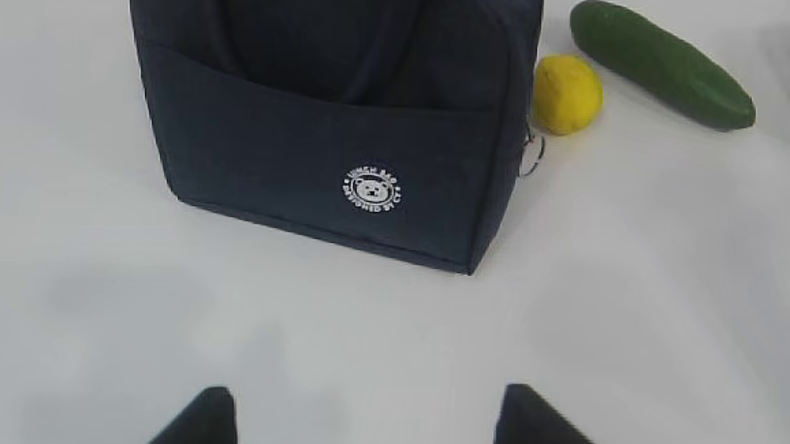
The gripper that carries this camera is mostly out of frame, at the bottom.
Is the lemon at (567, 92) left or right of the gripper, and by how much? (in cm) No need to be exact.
It's 15 centimeters to the right.
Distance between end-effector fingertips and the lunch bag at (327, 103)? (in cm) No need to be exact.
The lunch bag at (327, 103) is 26 centimeters away.
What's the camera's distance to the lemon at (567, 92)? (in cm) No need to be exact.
Close to 49 centimeters.
